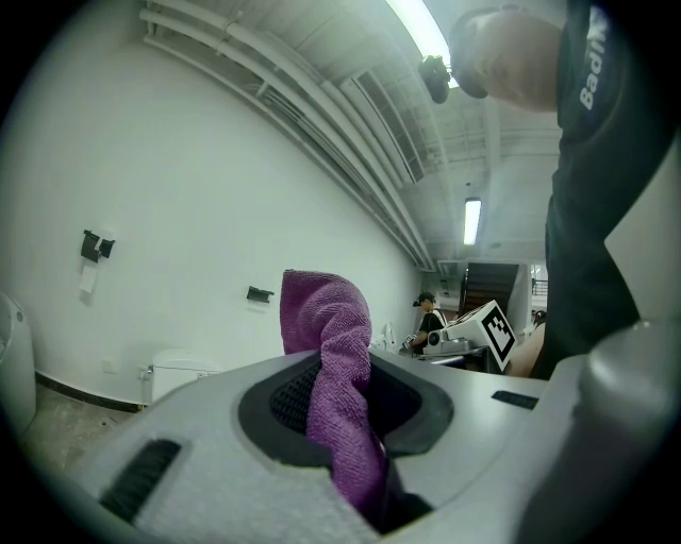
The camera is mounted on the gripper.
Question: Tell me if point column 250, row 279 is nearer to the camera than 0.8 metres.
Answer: no

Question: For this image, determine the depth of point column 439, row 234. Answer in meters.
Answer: 2.75 metres

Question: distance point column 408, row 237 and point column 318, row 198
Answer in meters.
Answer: 1.76 metres

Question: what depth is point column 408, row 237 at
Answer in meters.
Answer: 2.62 metres

